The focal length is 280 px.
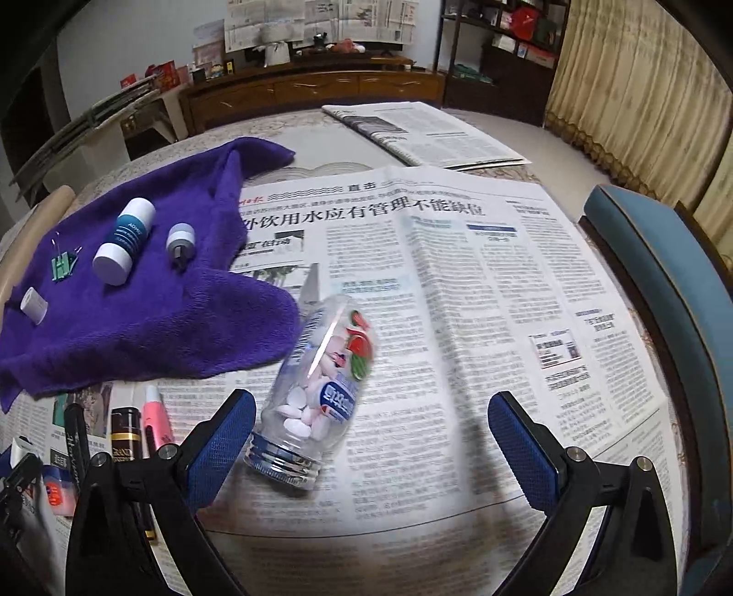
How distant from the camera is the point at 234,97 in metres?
1.29

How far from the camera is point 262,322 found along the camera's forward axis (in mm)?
139

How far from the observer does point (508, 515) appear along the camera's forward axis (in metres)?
0.10

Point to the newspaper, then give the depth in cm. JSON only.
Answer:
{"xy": [435, 284], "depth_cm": 17.1}

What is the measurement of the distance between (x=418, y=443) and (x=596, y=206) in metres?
0.72

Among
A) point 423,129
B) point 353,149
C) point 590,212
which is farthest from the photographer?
point 590,212

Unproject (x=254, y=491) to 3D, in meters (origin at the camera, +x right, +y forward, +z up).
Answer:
(-0.055, 0.105, -0.083)

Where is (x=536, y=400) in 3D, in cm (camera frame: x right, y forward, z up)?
(9.0, 13.1, -4.8)

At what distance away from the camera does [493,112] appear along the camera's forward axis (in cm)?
173.4

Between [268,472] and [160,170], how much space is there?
11.83 inches

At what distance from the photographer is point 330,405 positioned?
0.359 feet

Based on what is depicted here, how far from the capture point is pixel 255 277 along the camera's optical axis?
17.3 centimetres

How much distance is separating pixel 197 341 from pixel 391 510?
12.2 cm

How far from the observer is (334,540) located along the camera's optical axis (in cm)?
9.5

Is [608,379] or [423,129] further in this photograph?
[423,129]

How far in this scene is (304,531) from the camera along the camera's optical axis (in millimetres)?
96

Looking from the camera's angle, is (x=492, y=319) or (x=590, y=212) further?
(x=590, y=212)

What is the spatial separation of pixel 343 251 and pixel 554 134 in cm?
279.4
